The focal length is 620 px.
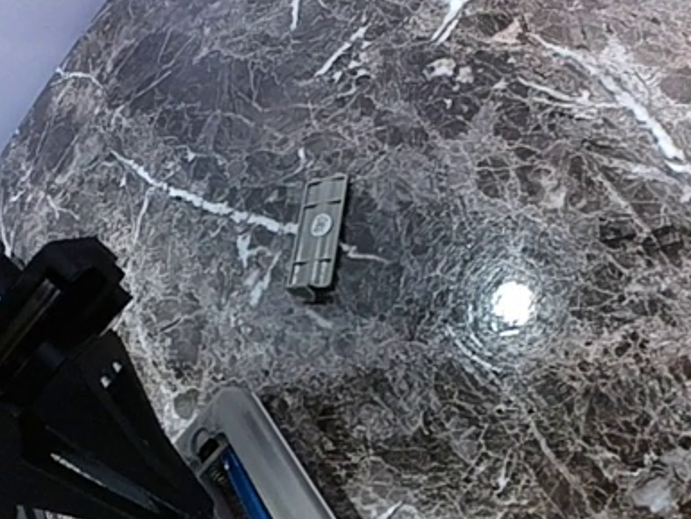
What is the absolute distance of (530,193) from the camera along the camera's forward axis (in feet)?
0.747

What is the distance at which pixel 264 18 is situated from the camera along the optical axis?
38.9 cm

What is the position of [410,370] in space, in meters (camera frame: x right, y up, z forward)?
(0.024, -0.041, 0.225)

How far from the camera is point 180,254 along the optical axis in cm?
33.5

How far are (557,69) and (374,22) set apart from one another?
0.386ft

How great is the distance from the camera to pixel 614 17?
23.5 centimetres

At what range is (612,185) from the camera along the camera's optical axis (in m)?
0.210

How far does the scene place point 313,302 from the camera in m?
0.266

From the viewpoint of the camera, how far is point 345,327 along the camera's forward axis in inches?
9.86

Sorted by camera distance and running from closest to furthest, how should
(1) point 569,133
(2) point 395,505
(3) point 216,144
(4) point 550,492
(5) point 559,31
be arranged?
(4) point 550,492 → (2) point 395,505 → (1) point 569,133 → (5) point 559,31 → (3) point 216,144

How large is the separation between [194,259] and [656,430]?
0.793 ft

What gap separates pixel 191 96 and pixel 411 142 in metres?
0.196

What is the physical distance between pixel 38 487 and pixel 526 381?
163mm

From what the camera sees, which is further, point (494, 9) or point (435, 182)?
point (494, 9)

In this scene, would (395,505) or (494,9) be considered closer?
(395,505)

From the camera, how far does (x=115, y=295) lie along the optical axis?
201 millimetres

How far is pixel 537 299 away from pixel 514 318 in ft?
0.036

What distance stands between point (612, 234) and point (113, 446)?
0.180 meters

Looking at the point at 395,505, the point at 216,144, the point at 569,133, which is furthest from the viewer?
the point at 216,144

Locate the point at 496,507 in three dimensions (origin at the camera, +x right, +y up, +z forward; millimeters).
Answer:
(51, -79, 186)

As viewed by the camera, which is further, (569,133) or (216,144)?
(216,144)

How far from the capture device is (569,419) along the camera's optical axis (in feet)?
0.607

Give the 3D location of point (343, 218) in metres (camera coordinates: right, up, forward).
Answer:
(-0.001, 0.018, 0.275)
